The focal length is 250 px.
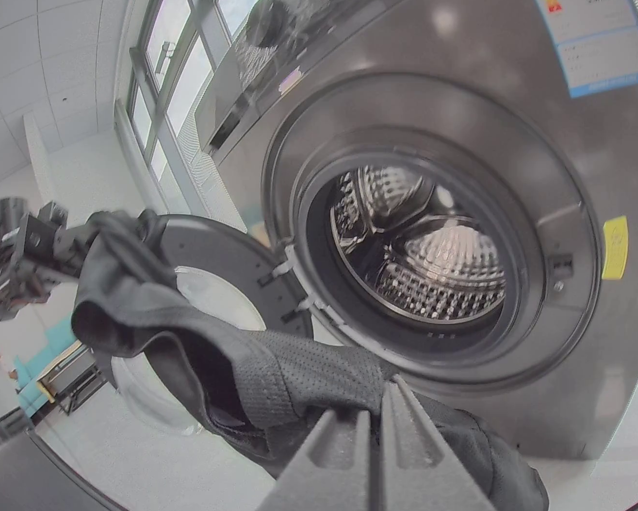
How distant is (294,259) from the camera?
0.443m

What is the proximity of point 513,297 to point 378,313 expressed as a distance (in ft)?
0.860

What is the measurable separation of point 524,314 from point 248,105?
1.361 ft

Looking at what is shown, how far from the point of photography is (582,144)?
102 millimetres

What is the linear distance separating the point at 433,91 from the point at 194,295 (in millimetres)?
429

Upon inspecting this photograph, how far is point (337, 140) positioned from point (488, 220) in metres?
0.176

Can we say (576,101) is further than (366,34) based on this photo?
No

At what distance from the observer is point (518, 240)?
6.88 inches

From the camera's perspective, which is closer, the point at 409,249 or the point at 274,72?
the point at 274,72

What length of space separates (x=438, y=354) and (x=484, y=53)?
1.206 ft

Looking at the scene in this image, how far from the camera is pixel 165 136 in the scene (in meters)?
2.387

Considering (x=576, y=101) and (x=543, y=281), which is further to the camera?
(x=543, y=281)

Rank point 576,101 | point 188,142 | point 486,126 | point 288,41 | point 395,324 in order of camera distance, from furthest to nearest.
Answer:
1. point 188,142
2. point 395,324
3. point 288,41
4. point 486,126
5. point 576,101

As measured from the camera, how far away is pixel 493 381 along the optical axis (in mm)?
276

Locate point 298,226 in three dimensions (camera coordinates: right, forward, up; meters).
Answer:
(-0.032, 0.377, 0.043)

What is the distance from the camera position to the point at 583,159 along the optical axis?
10.5 centimetres

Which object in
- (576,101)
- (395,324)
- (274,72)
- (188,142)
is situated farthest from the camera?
(188,142)

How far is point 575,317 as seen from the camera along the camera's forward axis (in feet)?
0.525

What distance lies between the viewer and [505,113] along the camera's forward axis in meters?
0.133

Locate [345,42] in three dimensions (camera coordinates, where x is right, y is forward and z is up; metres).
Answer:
(0.015, 0.180, 0.189)

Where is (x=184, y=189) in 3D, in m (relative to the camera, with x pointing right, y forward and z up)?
(-1.473, 2.570, 0.678)

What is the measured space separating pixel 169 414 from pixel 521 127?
2.206 ft

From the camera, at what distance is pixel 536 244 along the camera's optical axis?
166 millimetres
